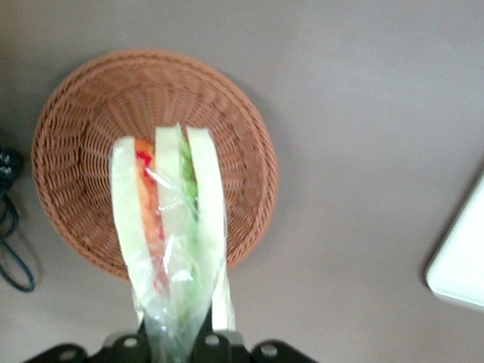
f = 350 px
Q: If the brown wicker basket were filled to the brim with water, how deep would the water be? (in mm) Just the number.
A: 43
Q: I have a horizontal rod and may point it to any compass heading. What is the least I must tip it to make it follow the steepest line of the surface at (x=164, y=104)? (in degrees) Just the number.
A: 2
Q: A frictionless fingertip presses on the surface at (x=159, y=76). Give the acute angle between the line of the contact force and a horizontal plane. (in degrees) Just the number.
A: 35
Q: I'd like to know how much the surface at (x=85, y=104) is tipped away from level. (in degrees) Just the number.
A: 57
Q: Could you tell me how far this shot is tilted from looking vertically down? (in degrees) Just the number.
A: 17
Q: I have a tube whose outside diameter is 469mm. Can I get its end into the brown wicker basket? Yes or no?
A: No.
